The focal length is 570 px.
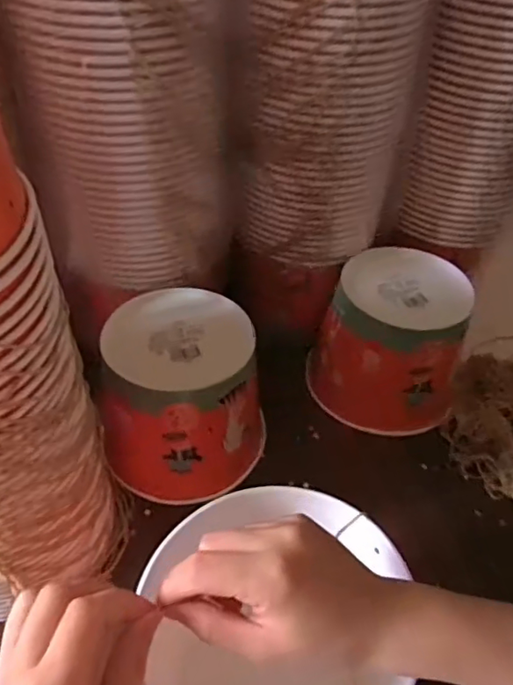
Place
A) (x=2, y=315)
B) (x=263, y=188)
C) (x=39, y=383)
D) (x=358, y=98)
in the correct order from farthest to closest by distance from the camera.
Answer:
(x=263, y=188) → (x=358, y=98) → (x=39, y=383) → (x=2, y=315)

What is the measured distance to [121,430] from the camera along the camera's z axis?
19.36 inches

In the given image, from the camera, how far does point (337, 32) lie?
1.413 ft

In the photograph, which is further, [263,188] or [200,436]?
[263,188]

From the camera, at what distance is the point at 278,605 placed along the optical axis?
24.5cm

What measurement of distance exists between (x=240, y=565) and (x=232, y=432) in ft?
0.825

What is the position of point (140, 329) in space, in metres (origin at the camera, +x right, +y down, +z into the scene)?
(-0.102, -0.011, 0.505)

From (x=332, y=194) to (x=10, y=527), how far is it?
1.242 ft

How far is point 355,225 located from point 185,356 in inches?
8.69

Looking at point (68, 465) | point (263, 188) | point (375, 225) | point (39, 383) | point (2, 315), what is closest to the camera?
point (2, 315)

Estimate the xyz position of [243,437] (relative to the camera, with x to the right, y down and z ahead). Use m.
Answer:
(-0.011, 0.090, 0.531)

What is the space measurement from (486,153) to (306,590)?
0.463 m

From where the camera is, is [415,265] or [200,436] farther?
[415,265]

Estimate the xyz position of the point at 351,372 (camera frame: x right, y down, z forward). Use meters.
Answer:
(0.097, 0.031, 0.571)

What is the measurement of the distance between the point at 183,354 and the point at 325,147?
214 millimetres

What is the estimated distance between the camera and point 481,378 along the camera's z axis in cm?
61.1

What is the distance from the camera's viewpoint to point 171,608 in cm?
26.8

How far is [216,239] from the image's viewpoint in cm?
55.7

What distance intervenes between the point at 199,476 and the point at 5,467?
208 mm

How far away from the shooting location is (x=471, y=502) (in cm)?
54.3

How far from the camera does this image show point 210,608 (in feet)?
0.873

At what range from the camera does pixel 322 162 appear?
500 millimetres

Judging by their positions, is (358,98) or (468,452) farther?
(468,452)
